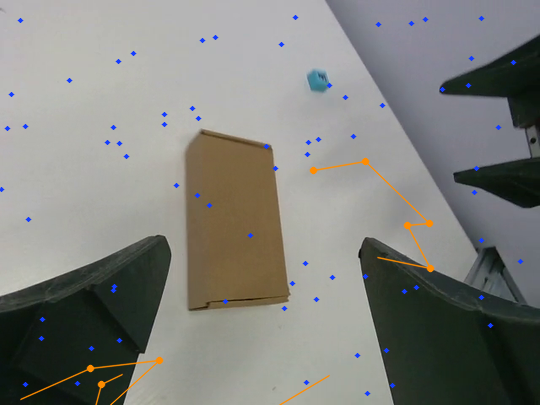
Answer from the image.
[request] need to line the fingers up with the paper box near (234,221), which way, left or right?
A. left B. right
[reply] A
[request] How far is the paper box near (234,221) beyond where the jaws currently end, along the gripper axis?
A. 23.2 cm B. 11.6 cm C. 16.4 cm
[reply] B
